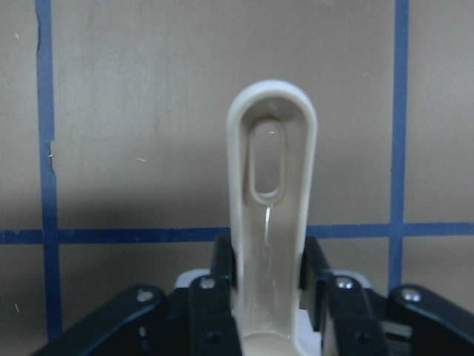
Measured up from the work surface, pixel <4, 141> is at 0.000 meters.
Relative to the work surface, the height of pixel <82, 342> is 0.154 meters.
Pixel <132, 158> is 0.000 meters above the work surface.
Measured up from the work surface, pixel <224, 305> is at 0.144 meters.
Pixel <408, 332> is 0.140 meters above the work surface.
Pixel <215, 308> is 0.145 meters above the work surface.
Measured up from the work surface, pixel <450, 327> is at 0.151 meters.
